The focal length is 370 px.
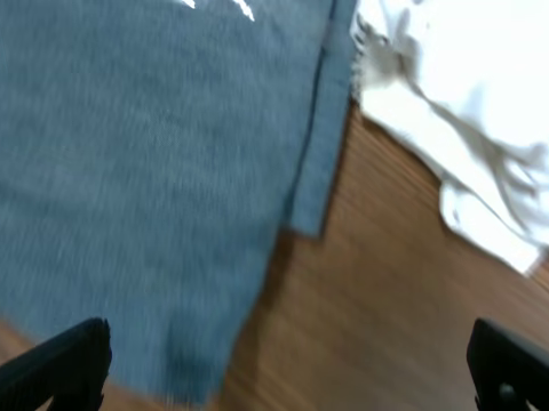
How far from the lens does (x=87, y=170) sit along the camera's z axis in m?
0.145

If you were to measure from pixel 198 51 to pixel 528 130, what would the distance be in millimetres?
132

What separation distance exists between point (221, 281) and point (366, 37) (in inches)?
4.69

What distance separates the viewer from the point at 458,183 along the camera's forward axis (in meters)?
0.173

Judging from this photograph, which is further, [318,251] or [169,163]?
[318,251]

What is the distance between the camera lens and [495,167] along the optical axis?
158 mm

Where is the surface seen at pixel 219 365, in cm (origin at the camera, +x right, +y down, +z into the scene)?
(-2.2, 6.4, 14.9)

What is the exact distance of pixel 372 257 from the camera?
0.188 m

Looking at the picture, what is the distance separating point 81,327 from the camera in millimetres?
88

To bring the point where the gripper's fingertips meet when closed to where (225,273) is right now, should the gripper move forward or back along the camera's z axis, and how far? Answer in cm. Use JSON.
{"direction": "forward", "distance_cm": 5.2}

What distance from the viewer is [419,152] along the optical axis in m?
0.176

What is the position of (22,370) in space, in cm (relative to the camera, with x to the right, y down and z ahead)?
(-4.6, 3.0, 6.9)

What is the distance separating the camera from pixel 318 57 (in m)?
0.156

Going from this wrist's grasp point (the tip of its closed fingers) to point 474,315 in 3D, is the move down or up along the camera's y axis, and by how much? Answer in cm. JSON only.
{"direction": "down", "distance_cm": 2.3}

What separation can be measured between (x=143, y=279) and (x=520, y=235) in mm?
171

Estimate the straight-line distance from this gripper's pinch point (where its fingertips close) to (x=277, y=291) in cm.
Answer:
9.6

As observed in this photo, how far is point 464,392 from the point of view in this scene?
0.185m

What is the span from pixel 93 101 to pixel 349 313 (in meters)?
0.151

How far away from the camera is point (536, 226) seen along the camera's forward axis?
6.43 inches

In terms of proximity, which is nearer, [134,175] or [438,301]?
[134,175]

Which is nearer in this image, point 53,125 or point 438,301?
point 53,125

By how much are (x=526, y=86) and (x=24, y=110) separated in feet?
0.640

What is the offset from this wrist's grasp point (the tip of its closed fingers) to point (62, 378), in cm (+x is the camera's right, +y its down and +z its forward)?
(-4.8, 0.2, -1.6)

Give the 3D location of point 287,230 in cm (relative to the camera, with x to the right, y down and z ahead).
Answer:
(0.7, 1.3, 19.0)

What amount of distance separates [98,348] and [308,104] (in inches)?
4.53
